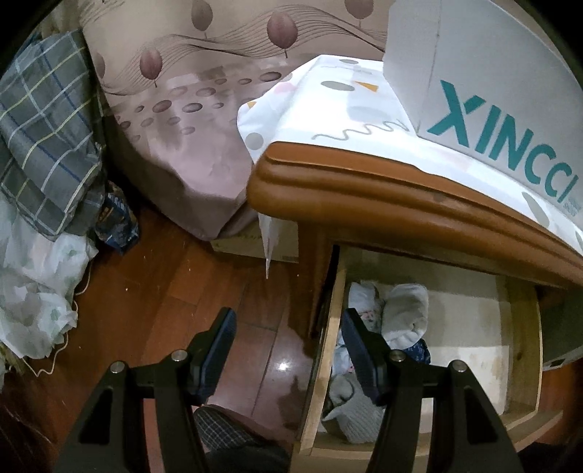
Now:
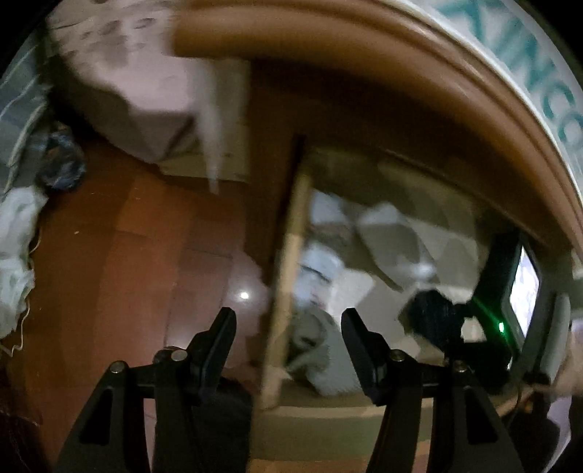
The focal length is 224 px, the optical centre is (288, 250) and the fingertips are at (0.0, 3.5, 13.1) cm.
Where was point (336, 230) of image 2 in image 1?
[367, 314]
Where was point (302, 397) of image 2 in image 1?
[334, 442]
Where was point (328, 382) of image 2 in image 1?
[357, 431]
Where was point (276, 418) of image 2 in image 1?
[309, 459]
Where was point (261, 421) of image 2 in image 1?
[297, 462]
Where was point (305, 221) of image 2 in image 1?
[340, 307]
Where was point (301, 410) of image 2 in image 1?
[332, 452]
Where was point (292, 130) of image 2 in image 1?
[332, 243]
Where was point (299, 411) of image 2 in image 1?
[329, 453]
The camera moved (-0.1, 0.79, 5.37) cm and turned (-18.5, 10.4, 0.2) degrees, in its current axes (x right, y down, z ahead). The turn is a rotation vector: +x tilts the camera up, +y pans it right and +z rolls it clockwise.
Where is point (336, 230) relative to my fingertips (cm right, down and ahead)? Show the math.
Match in image 1: (367, 314)
Lens distortion: too large to triangulate
Depth ≈ 20.2 cm
Right of the camera = (x − centre x) × depth ÷ focal length = (336 − 288) × 20.2 ÷ 224 = 4.3 cm
Down from the camera = (y − centre y) × depth ÷ focal length = (230 − 250) × 20.2 ÷ 224 = -1.8 cm
From the fingertips = (right, down, depth) − fingertips = (4.3, -1.8, 20.2) − (0.0, 3.5, 13.1) = (4.3, -5.3, 7.1) cm
Between the fingers? no
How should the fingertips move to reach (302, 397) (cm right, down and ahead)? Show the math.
Match in image 1: (334, 442)
Lens distortion: too large to triangulate
Depth ≈ 16.3 cm
Right of the camera ≈ 1.2 cm
Down from the camera ≈ 12.7 cm
From the fingertips = (right, down, depth) − fingertips = (1.2, 12.7, 16.3) − (0.0, 3.5, 13.1) = (1.2, 9.2, 3.2) cm
Between the fingers? no
